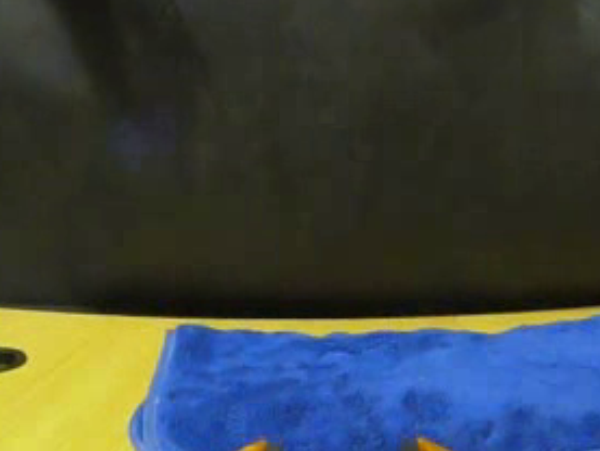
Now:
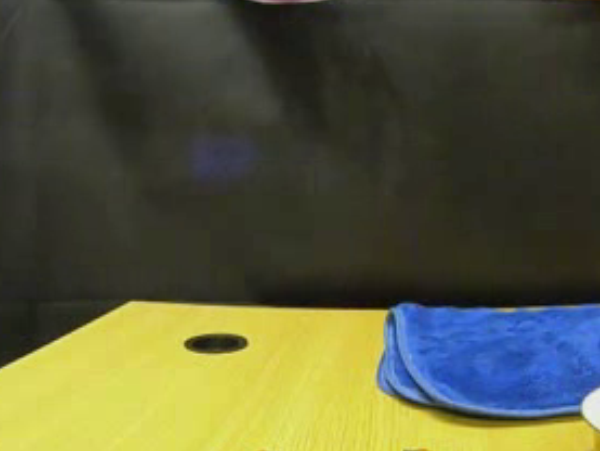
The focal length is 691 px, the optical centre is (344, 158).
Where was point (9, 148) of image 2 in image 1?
out of view
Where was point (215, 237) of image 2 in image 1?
[16, 232]
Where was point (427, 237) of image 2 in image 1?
[248, 230]
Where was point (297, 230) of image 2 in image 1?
[101, 224]
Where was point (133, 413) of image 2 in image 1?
out of view
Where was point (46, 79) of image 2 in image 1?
out of view
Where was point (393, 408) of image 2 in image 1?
out of view
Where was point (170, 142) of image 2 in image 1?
out of view
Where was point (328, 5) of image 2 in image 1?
out of view
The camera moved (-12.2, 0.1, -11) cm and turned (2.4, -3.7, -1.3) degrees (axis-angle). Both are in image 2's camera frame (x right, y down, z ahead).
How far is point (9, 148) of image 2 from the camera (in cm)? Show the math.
In image 1: out of view, so can't triangulate
Depth ≈ 64.1 cm
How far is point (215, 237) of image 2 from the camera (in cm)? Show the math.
In image 1: (16, 232)
Lens distortion: too large to triangulate
Depth ≈ 67.3 cm
